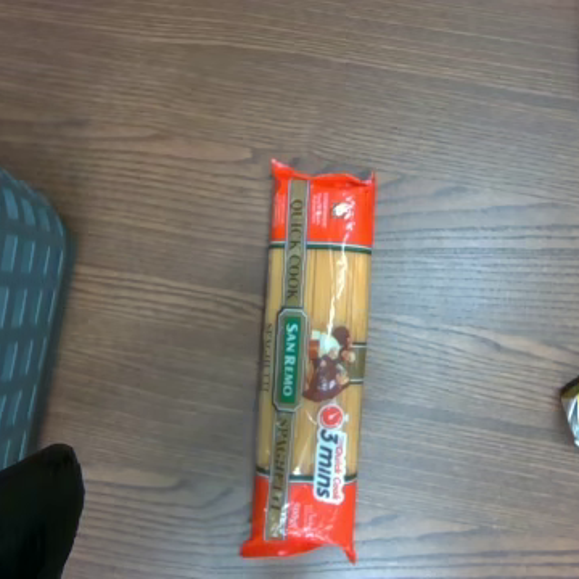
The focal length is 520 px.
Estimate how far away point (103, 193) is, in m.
0.443
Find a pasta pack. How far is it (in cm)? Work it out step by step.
Pixel: (322, 224)
Edges: (262, 358), (363, 364)
Span in the image = sqrt((363 - 262)**2 + (364 - 358)**2) = 101 px
True span ~ 8.1 cm
Distance from the camera = focal length * true span / span in the image = 520 * 8.1 / 101 = 41.7 cm
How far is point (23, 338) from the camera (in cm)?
37.6
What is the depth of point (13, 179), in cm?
35.5
